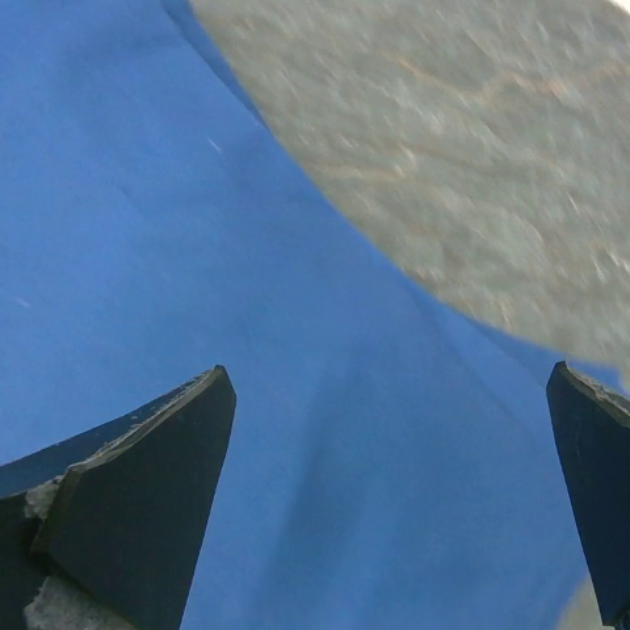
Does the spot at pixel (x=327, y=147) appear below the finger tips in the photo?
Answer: No.
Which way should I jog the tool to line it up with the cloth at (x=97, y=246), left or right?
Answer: Left.
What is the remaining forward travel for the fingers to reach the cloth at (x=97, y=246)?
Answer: Approximately 8.1 cm.
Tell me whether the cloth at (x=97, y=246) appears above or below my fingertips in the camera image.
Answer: Above.
